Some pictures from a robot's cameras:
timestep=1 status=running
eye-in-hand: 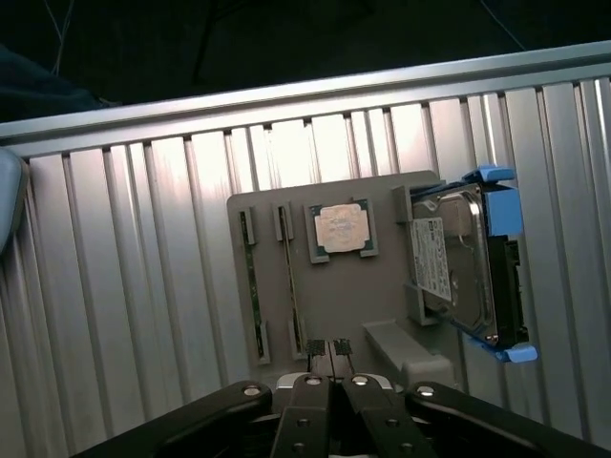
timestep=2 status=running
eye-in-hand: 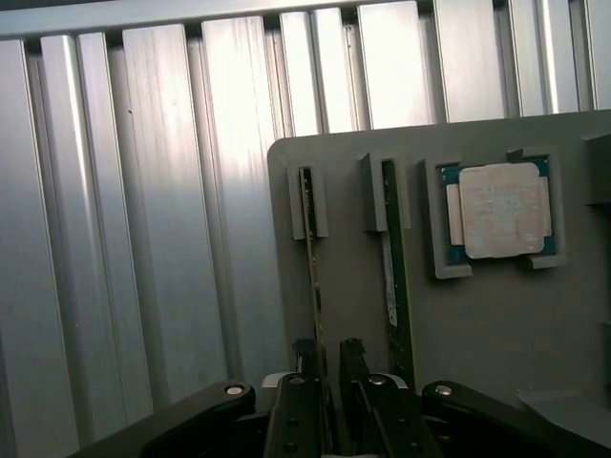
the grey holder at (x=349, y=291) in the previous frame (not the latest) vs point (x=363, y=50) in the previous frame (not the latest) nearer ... The grey holder at (x=349, y=291) in the previous frame (not the latest)
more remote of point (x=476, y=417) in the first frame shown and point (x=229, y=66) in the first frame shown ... Point (x=229, y=66) in the first frame shown
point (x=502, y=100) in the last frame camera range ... 7.7 inches
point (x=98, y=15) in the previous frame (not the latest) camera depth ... 46.1 inches
